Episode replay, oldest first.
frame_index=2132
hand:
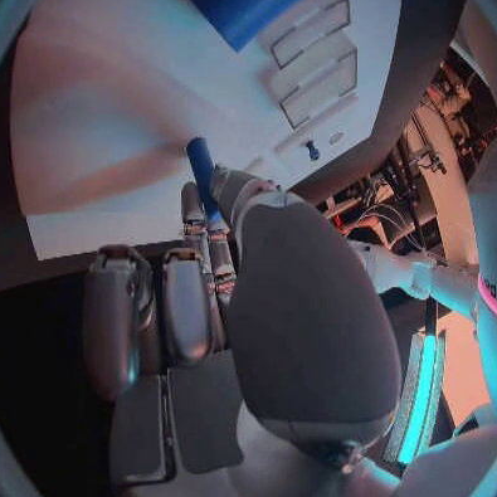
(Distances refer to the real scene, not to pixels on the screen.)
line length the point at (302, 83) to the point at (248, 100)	4.2 cm
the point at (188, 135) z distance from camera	11.9 cm
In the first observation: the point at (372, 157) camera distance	39.2 cm
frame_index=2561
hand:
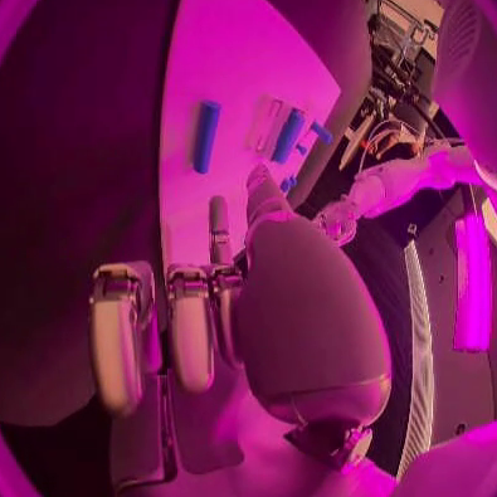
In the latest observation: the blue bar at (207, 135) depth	11.8 cm
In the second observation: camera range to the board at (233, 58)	10.0 cm
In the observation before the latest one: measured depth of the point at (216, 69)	8.2 cm
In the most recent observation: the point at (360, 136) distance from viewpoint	131.9 cm
